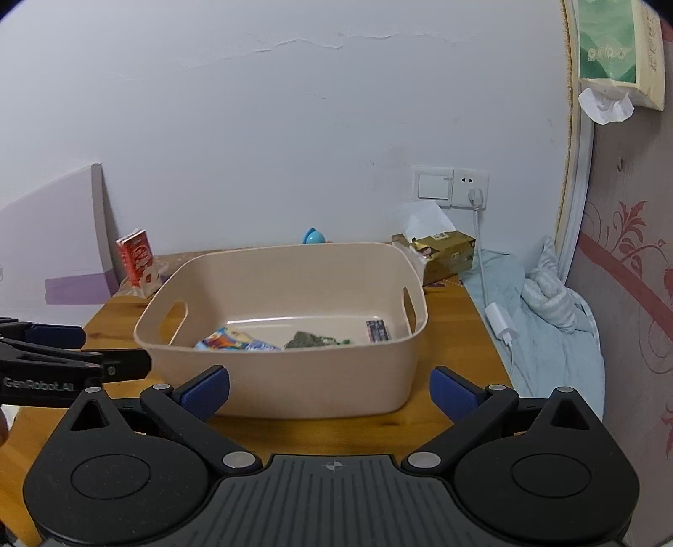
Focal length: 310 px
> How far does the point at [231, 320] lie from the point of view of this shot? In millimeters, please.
It's 478 mm away.
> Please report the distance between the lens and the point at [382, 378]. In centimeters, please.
Looks like 28 cm.
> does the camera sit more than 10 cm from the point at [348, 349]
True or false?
True.
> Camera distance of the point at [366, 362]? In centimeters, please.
Approximately 26 cm.
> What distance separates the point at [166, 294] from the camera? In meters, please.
Looks like 0.36 m.
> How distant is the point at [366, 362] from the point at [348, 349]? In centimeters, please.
approx 2 cm
